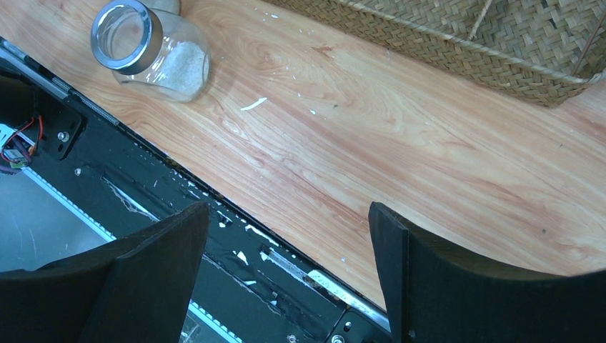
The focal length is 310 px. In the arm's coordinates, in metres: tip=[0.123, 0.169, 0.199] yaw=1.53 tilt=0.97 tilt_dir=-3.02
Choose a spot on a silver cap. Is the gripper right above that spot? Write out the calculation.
Silver cap: at (129, 66)
Where the gripper would land: (335, 201)
Gap right in the image ≈ -0.175 m
Gap up in the image ≈ 0.124 m
Image right, in the arm's axes = (cos(yaw), sin(yaw)) = (cos(1.53), sin(1.53)) = (0.041, 0.999)
Image up, in the arm's axes = (-sin(yaw), cos(yaw)) = (-0.999, 0.041)
Move = gap right × image right + gap up × image up = -0.175 × (0.041, 0.999) + 0.124 × (-0.999, 0.041) = (-0.131, -0.170) m
New position = tip + move = (0.123, 0.169) + (-0.131, -0.170) = (-0.008, -0.001) m
Distance to move = √((-0.131)² + (-0.170)²) = 0.215 m
Lined up (within 0.02 m)? 0.215 ≥ 0.02, so no
